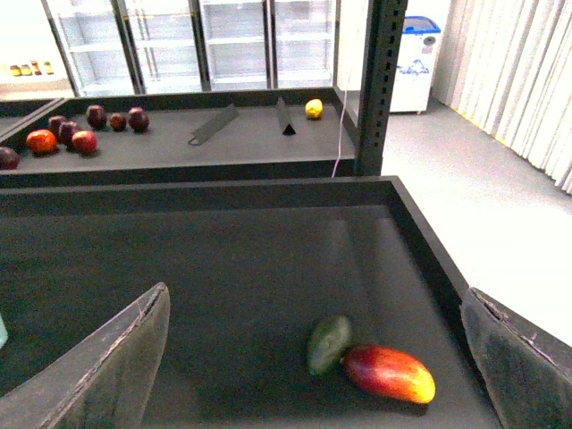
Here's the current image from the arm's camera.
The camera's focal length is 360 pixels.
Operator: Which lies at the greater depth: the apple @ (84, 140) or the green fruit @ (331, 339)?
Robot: It's the apple.
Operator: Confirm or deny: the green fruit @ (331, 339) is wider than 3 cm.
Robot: Yep.
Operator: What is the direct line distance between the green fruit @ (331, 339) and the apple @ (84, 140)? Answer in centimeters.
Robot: Around 106.2 cm.
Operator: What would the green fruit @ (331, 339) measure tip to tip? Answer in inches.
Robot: close to 3.7 in
